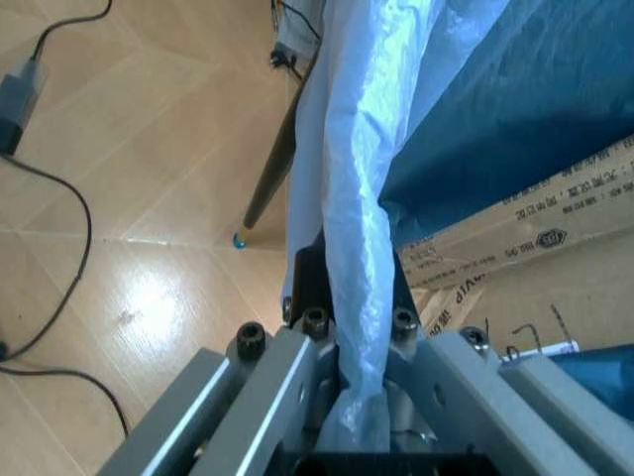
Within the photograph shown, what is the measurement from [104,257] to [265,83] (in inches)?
21.72

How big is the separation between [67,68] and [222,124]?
371mm

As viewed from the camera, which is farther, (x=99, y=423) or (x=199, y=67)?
(x=199, y=67)

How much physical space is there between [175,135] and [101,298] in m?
0.346

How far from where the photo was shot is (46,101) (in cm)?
74.4

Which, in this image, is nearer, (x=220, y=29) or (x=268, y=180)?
(x=268, y=180)

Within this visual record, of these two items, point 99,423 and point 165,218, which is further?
point 165,218

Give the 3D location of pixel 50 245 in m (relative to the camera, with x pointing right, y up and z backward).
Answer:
(-0.587, -0.013, -0.695)

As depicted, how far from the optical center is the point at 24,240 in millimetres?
681

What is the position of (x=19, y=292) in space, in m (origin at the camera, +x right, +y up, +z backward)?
(-0.623, -0.086, -0.662)

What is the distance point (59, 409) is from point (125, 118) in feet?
1.680

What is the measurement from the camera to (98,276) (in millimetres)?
717

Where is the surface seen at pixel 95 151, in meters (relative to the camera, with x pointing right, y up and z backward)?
(-0.532, 0.155, -0.761)

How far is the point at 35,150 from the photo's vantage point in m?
0.719

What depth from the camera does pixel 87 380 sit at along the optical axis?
2.211ft

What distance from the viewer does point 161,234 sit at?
77.9 centimetres

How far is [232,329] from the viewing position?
2.609 ft

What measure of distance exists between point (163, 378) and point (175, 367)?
29mm

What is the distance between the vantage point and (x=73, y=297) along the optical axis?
69.2 cm

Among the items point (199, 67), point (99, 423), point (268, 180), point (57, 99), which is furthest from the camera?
point (199, 67)

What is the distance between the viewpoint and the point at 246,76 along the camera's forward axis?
0.933 meters

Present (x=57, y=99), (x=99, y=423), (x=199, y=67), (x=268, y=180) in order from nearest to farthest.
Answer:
(x=268, y=180)
(x=99, y=423)
(x=57, y=99)
(x=199, y=67)

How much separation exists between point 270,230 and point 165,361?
0.349 m
